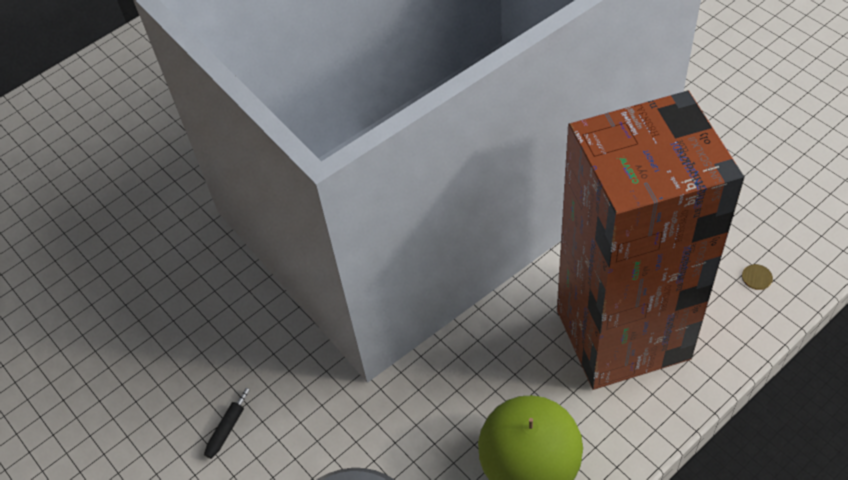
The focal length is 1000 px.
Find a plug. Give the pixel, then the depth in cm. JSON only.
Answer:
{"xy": [225, 426], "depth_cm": 67.6}

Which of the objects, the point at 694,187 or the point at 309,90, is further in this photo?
the point at 309,90

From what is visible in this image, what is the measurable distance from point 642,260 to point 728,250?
20.2 centimetres

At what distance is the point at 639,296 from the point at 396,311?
6.30 inches

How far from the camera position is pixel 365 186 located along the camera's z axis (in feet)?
1.803

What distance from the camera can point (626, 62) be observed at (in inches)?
25.57

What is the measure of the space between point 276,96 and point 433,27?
14.9 centimetres

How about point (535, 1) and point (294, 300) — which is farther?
point (535, 1)

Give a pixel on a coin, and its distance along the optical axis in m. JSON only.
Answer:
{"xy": [757, 277], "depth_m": 0.722}

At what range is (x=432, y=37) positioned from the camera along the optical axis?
0.815 meters

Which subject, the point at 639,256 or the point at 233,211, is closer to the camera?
the point at 639,256

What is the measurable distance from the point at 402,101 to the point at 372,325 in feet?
0.844

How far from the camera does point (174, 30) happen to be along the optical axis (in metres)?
0.598

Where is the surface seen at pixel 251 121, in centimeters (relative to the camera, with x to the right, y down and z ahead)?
(-9.5, -6.5, 55.5)

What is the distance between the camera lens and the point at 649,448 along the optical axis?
65.5 cm

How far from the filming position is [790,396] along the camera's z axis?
59.96 inches

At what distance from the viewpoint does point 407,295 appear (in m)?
0.657

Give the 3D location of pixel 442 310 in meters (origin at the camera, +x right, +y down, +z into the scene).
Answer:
(0.013, 0.049, 0.703)

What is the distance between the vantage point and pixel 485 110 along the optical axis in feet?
1.899
